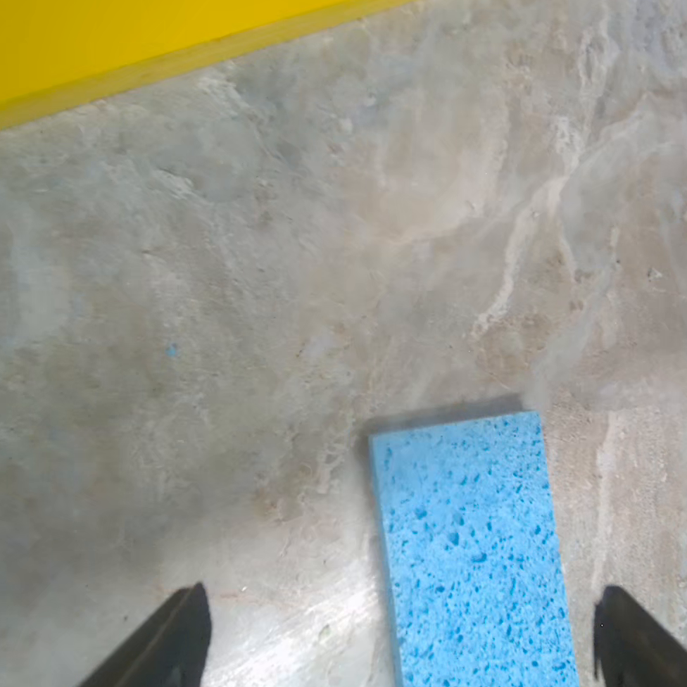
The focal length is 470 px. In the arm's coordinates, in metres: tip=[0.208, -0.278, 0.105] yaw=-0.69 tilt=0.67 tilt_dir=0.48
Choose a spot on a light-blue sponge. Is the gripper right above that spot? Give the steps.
Light-blue sponge: pixel (489, 680)
Going straight down, the gripper lands at: (323, 516)
Offset right in the image ≈ 0.067 m
Offset up in the image ≈ -0.062 m
Image right, in the arm's axes = (cos(yaw), sin(yaw)) = (cos(-0.69), sin(-0.69)) = (0.771, -0.637)
Image up, in the arm's axes = (-sin(yaw), cos(yaw)) = (0.637, 0.771)
Move = offset right × image right + offset up × image up = 0.067 × (0.771, -0.637) + (-0.062) × (0.637, 0.771) = (0.012, -0.090) m
New position = tip + move = (0.208, -0.278) + (0.012, -0.090) = (0.220, -0.368) m
Distance to move = √(0.012² + (-0.090)²) = 0.091 m
Lined up (within 0.02 m)? 0.091 ≥ 0.02, so no
